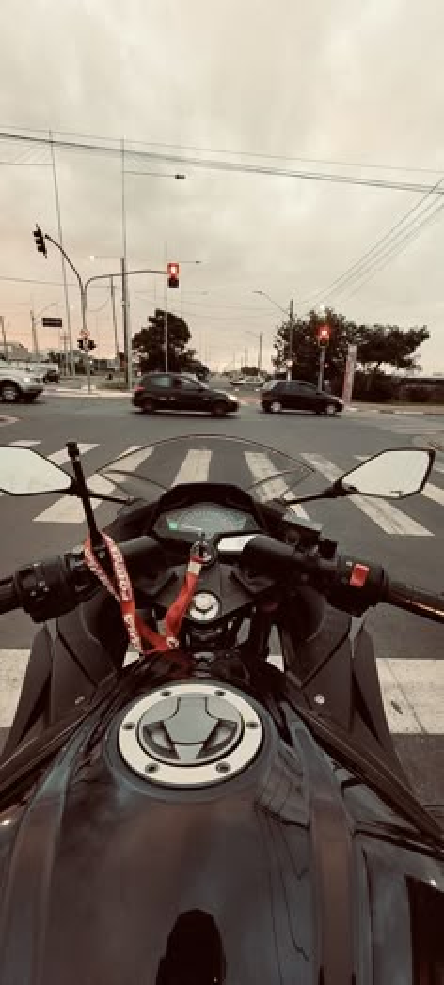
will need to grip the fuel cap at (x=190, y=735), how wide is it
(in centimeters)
14.6 centimeters
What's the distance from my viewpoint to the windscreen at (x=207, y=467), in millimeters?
1069 millimeters
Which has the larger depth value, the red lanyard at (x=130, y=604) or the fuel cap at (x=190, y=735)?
The red lanyard
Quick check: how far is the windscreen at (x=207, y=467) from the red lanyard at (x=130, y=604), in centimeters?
36.2 centimeters
